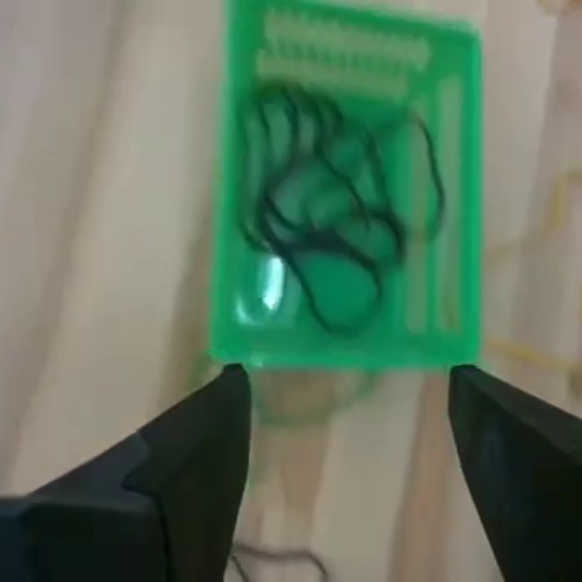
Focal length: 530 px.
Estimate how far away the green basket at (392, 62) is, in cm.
22.7
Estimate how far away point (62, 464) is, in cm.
23.0
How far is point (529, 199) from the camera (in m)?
0.299
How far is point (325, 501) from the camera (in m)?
0.259
